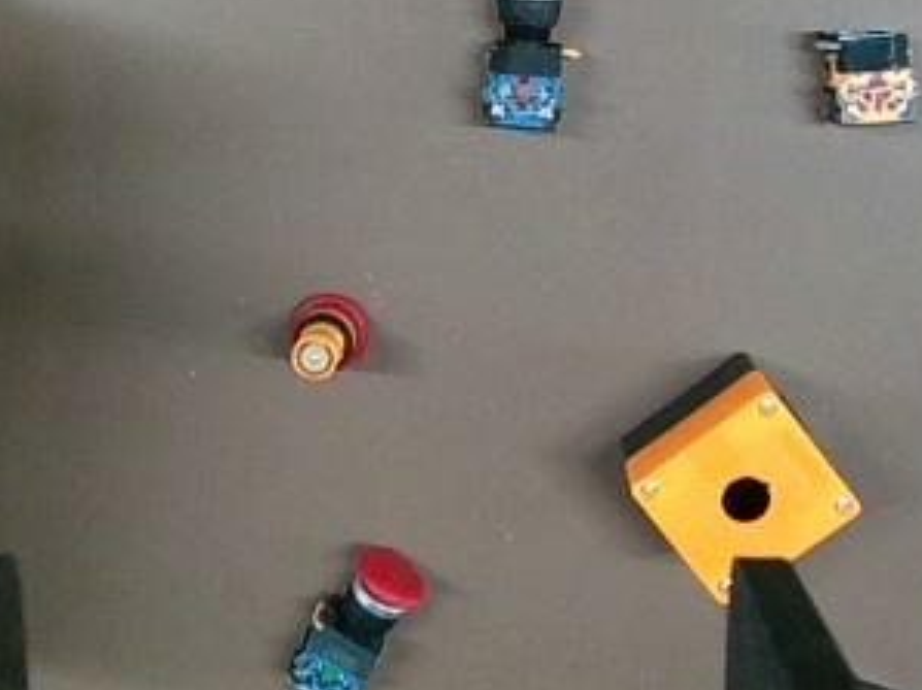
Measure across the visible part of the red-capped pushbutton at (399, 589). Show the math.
Real span ≈ 3.8 cm
Edges: (357, 568), (423, 601)
Span in pixels = √((423 - 357)² + (601 - 568)²) = 74 px
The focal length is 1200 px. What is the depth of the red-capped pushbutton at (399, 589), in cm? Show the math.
Distance = focal length × real span / span in pixels = 1200 × 3.8 / 74 = 61.6 cm
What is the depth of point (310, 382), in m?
0.595
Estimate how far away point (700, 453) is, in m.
0.529
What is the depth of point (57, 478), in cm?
60.7
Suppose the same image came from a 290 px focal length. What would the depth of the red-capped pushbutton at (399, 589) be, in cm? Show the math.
Distance = focal length × real span / span in pixels = 290 × 3.8 / 74 = 14.9 cm
